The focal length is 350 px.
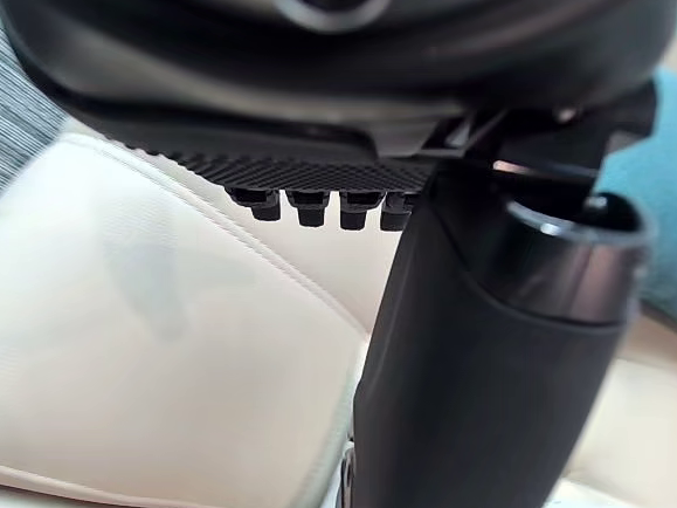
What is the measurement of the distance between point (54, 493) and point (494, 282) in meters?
0.32

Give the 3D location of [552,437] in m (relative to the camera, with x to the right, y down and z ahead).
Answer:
(0.036, 0.030, 0.056)

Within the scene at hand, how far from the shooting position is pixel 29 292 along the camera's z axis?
0.21 m

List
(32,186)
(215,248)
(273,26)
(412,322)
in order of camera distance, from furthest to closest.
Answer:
(215,248) > (32,186) > (412,322) > (273,26)

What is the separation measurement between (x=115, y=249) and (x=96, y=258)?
12mm

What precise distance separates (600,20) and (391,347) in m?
0.06

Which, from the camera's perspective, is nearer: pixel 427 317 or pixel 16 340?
pixel 427 317

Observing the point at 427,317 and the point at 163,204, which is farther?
the point at 163,204

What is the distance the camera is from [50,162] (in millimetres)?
208

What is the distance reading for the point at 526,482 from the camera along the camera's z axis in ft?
0.19

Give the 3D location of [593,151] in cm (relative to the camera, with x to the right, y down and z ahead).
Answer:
(3.7, -1.5, 5.1)

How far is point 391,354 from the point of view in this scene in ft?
0.23

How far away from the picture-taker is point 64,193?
215 mm

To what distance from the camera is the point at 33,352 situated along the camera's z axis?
0.21m

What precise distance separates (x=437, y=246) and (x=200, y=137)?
0.141 feet

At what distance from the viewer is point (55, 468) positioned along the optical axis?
22.6 centimetres

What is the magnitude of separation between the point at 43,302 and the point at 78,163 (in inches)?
3.45

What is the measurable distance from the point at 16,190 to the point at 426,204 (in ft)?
0.79

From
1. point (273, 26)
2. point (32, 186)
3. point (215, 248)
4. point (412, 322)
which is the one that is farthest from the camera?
point (215, 248)

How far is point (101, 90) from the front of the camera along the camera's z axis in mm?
52

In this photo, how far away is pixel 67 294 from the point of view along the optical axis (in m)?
0.22

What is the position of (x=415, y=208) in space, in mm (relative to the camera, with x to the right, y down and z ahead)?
(15, -8, 66)

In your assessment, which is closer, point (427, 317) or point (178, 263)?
point (427, 317)
